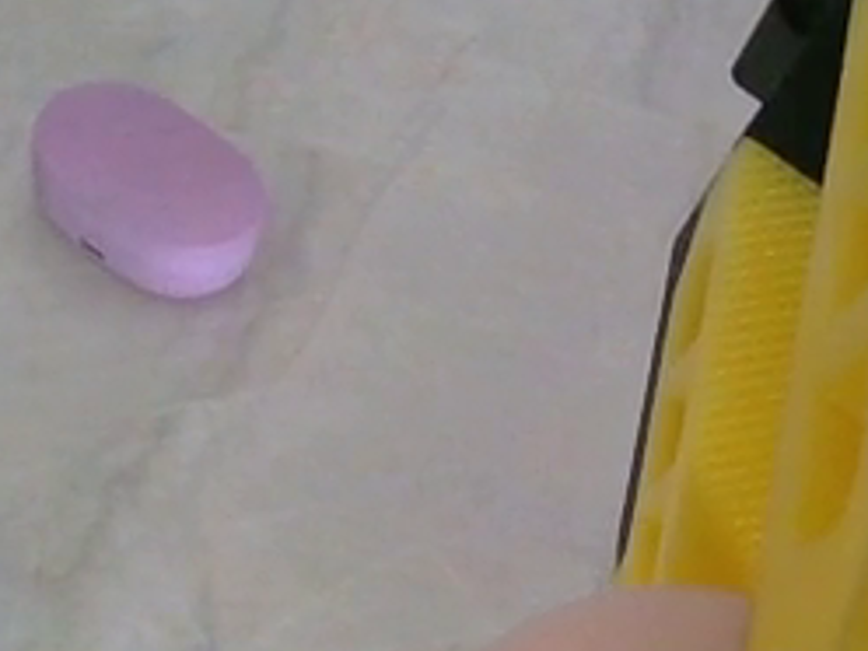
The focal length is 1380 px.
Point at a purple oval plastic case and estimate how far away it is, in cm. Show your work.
Pixel: (138, 183)
Edge pixels: (36, 119), (251, 256)
Apparent span = sqrt((251 - 36)**2 + (256 - 119)**2) = 255 px
True span ~ 6.0 cm
Depth = focal length * true span / apparent span = 1380 * 6.0 / 255 = 32.5 cm
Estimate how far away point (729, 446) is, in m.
0.106
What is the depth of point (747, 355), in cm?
11.0
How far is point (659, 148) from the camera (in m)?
0.443
